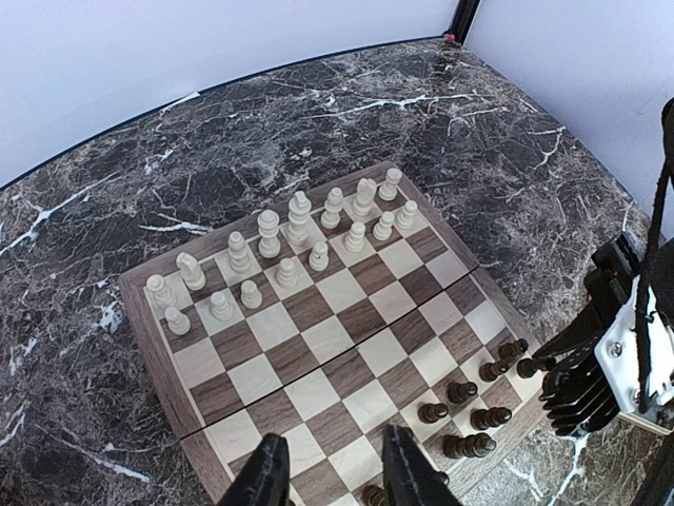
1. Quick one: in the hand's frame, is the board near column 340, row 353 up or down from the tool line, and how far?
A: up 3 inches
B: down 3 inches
B
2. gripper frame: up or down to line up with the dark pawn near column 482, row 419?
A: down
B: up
A
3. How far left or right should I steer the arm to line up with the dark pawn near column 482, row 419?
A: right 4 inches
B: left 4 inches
A
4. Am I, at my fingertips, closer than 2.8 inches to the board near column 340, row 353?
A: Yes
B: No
B
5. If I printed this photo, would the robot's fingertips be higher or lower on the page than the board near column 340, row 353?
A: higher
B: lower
B
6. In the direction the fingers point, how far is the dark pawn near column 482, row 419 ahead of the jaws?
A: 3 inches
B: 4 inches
B
